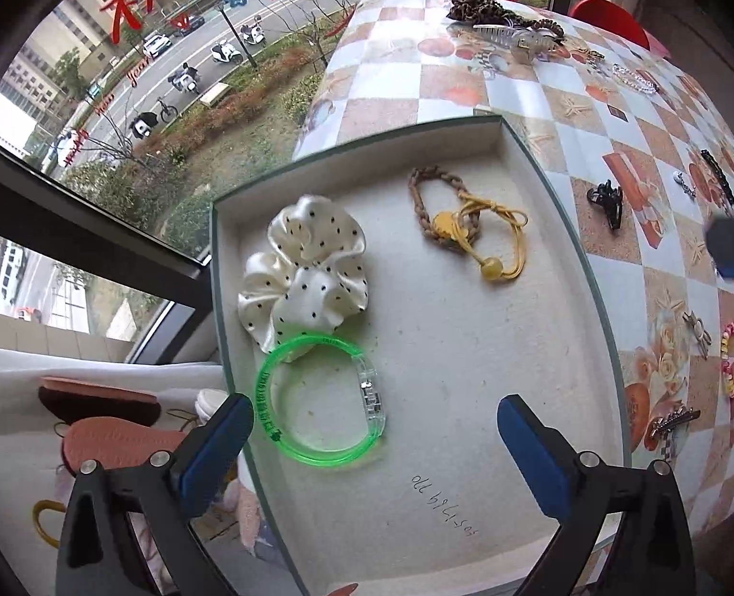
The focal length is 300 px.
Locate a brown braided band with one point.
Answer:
[436, 203]

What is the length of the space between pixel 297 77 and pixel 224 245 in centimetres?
188.5

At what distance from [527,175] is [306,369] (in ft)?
0.62

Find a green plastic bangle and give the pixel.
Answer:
(319, 401)

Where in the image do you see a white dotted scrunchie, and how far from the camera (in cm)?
[304,267], 14.9 cm

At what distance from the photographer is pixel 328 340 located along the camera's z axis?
0.15 metres

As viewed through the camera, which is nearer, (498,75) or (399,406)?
(399,406)

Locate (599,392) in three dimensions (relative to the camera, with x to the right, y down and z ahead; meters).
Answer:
(0.140, 0.055, 0.131)

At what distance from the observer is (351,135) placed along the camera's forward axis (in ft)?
0.70

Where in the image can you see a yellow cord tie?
[491,238]

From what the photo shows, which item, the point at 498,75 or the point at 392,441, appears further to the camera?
the point at 498,75

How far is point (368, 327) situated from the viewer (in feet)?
0.56

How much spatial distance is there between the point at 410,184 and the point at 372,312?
0.09m

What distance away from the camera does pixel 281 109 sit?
1370mm

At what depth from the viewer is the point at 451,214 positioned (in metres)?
0.17

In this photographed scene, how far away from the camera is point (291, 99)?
1380 mm

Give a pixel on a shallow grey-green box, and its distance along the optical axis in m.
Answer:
(515, 199), 0.177 m

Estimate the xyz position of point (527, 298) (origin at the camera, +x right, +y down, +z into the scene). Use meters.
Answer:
(0.098, -0.001, 0.161)

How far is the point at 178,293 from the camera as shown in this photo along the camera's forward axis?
1.873ft

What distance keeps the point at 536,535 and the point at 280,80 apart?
85.32 inches

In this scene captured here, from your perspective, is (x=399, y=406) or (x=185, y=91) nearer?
(x=399, y=406)

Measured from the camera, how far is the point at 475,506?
0.14 m
